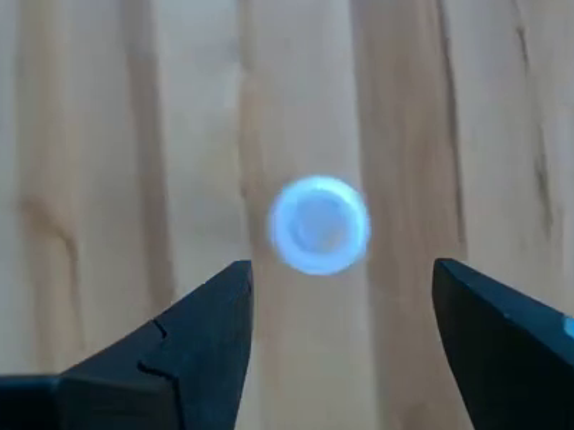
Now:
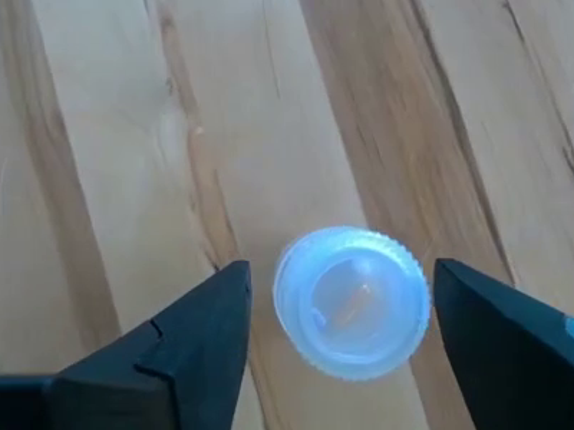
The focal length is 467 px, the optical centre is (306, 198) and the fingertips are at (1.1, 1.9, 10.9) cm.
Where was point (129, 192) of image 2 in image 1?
[194, 125]
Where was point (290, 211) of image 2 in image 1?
[307, 164]
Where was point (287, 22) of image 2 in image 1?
[336, 11]
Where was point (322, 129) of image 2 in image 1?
[344, 105]
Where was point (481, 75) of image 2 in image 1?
[483, 85]
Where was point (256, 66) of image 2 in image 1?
[304, 43]
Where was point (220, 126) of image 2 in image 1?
[268, 86]
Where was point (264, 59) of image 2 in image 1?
[312, 38]
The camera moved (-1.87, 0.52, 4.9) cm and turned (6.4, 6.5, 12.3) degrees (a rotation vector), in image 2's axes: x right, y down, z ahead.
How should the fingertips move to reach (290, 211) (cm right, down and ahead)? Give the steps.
Same point in image 1: (307, 164)
Lens distortion: small
Without the rotation = (307, 164) rotated by (-6.4, -6.5, -12.3) degrees = (252, 222)
Shift in x = 252 - 290 = -38 px
Pixels from centre = 252 - 306 = -54 px
Depth = (focal length * move right - pixels from centre * move ahead) / shift = (467 * (-1.87) - (-54) * 4.9) / (-38) = (-873.29 - (-264.6)) / (-38) = -608.69 / (-38) = 16.0 cm
Right of the camera = (x - centre x) * depth / focal length = (290 - 306) * 16.0 / 467 = -0.5 cm
Down from the camera = (y - centre y) * depth / focal length = (211 - 198) * 16.0 / 467 = 0.4 cm
From the fingertips = (right, down, depth) - fingertips = (-0.5, 0.4, 16.0) - (1.1, 1.9, 10.9) = (-1.6, -1.5, 5.1) cm
Is that point where the fingertips would close? no
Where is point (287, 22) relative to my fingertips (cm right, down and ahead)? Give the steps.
Same point in image 1: (336, 11)
Lens distortion: small
Without the rotation = (336, 11) rotated by (-6.4, -6.5, -12.3) degrees = (249, 72)
Shift in y = 72 - 22 = 50 px
Pixels from centre = 72 - 198 = -126 px
Depth = (focal length * move down - pixels from centre * move ahead) / shift = (467 * 0.52 - (-126) * 4.9) / 50 = (242.84 - (-617.4)) / 50 = 860.24 / 50 = 17.2 cm
Right of the camera = (x - centre x) * depth / focal length = (287 - 306) * 17.2 / 467 = -0.7 cm
Down from the camera = (y - centre y) * depth / focal length = (22 - 198) * 17.2 / 467 = -6.5 cm
From the fingertips = (right, down, depth) - fingertips = (-0.7, -6.5, 17.2) - (1.1, 1.9, 10.9) = (-1.8, -8.4, 6.3) cm
Is that point where the fingertips would close? no
